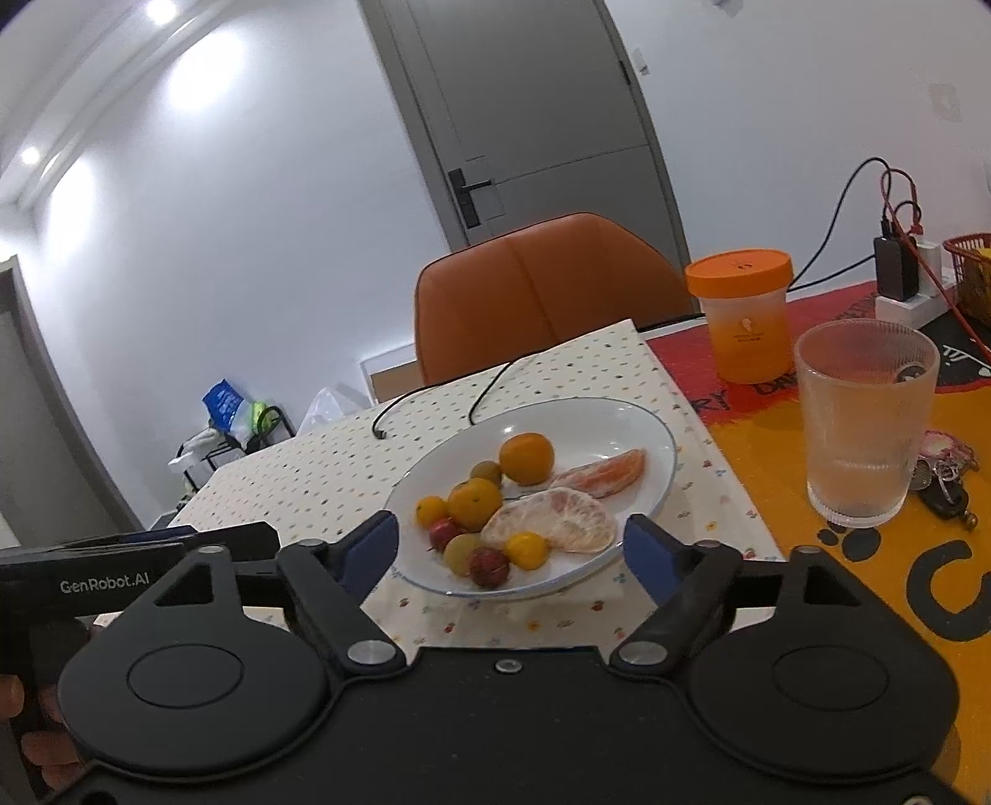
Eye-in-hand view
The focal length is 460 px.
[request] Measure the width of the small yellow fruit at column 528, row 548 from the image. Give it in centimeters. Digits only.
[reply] 2.5
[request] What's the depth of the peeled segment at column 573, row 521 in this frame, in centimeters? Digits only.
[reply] 27.5
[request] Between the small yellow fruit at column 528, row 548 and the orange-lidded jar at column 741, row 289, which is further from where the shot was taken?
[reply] orange-lidded jar
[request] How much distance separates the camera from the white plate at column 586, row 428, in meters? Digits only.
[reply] 0.362
